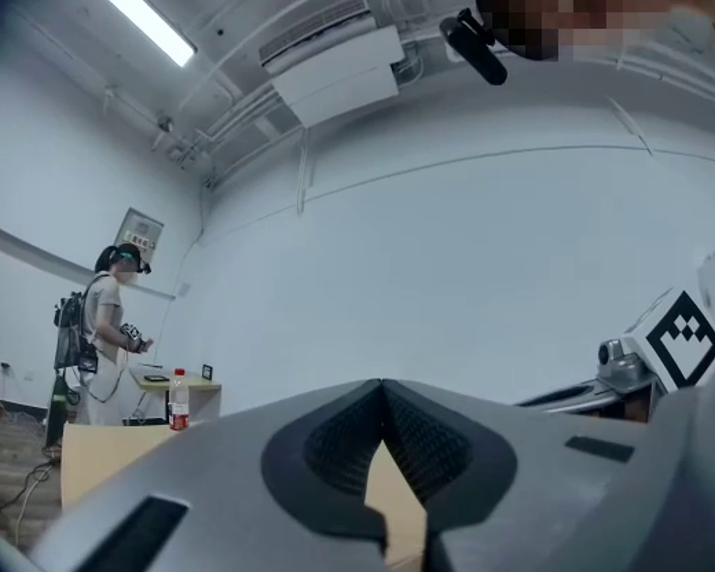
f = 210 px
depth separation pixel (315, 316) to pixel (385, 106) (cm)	37.6
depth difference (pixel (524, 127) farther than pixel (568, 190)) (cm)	20.8
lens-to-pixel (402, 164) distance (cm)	125.2
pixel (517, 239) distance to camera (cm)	82.1
